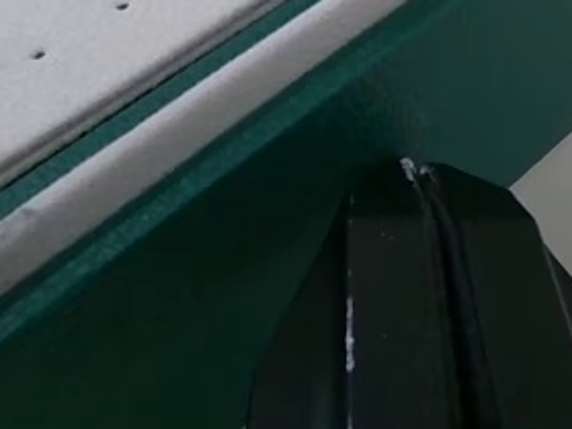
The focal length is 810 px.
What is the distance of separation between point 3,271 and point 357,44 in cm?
4.1

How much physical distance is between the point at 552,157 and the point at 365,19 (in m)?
0.065

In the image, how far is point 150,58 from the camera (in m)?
0.082

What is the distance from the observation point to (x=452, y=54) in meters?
0.091

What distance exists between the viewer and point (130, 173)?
0.075 metres

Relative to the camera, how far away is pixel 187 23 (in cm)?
8.4

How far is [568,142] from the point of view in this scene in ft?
0.450

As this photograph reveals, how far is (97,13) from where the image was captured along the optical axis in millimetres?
89

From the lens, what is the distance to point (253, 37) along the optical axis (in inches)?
3.16

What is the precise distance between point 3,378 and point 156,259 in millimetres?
17

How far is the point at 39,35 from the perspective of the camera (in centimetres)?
8.9

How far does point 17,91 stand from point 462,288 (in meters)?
0.049

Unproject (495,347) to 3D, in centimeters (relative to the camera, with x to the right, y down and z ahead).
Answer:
(1.6, 1.0, 6.1)

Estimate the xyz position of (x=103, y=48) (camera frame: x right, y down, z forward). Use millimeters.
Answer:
(-19, -18, 85)

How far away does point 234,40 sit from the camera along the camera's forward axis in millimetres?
81

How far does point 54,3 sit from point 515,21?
0.181 feet

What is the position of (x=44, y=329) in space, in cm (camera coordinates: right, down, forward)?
(-2.2, 1.0, 7.5)
